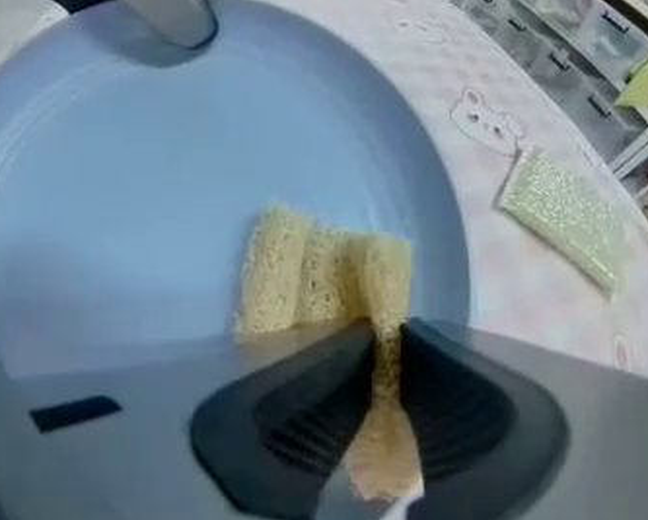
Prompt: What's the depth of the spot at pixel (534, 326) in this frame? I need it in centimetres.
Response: The scene depth at the spot at pixel (534, 326) is 15.7 centimetres.

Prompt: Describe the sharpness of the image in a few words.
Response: soft and slightly blurry

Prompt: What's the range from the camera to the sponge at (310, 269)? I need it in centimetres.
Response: The distance between the lens and the sponge at (310, 269) is 12.7 centimetres.

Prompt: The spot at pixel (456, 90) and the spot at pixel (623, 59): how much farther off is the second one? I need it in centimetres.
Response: How much farther the spot at pixel (623, 59) is than the spot at pixel (456, 90) from the camera: 52.6 centimetres.

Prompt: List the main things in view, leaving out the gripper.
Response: round blue plate, tan loofah-like sponge, pale green speckled rectangle, patterned tablecloth, clear drawers

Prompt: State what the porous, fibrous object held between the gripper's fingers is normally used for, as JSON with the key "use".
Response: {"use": "scrubbing and cleaning"}

